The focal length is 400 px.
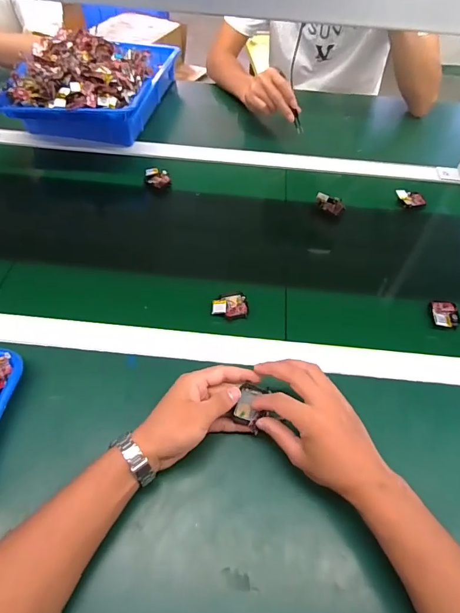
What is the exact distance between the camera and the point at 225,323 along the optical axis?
0.547 metres

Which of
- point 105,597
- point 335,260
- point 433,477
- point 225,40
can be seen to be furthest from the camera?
point 335,260

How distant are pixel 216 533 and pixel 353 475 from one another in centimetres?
14.8

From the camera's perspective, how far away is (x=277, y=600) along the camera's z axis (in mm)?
370

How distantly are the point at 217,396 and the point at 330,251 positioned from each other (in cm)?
78.8

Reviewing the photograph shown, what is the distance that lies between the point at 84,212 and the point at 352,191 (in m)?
0.665

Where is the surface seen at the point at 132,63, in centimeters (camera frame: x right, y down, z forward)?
(-18.7, -46.2, 76.3)

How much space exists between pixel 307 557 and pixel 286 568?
24 mm

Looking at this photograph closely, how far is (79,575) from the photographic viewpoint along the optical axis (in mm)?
352

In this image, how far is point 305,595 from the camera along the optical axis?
374 mm

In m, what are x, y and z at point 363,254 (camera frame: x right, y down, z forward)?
(0.357, -0.139, 1.068)

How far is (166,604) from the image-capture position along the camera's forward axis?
365mm

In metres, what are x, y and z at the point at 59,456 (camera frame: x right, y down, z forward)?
(-0.189, 0.167, 0.444)

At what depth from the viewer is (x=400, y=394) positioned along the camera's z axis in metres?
0.506

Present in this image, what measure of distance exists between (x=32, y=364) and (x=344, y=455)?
0.358m

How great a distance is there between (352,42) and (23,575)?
43.52 inches

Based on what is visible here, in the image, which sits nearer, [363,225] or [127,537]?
[127,537]

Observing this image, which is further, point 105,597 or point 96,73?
point 96,73

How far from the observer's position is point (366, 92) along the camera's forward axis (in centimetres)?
101.9

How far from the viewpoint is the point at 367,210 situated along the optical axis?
1.018 metres

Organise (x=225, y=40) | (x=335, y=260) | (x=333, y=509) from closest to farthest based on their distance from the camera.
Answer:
(x=333, y=509) → (x=225, y=40) → (x=335, y=260)

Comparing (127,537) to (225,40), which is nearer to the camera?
(127,537)

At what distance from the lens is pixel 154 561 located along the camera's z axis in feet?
1.255
